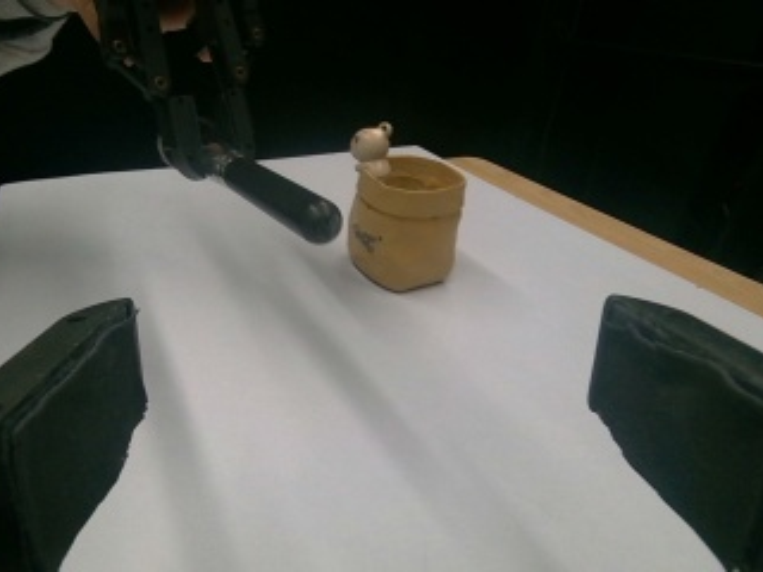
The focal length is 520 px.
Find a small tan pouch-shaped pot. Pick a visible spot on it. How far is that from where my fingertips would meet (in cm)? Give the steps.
Where the fingertips would meet: pixel (362, 316), depth ~ 11.2 cm
Small tan pouch-shaped pot: pixel (401, 222), depth ~ 34.3 cm
Ahead = object depth - fingertip depth = 34.3 - 11.2 = 23.1 cm
Right of the fingertips ~ 4.4 cm
Down from the fingertips ~ -4.8 cm
Distance = sqrt(ahead**2 + right**2 + down**2) = sqrt(23.1**2 + 4.4**2 + (-4.8)**2) = 24.0 cm
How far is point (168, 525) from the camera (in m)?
0.208
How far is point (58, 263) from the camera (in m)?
0.389
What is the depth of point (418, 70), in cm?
121.5
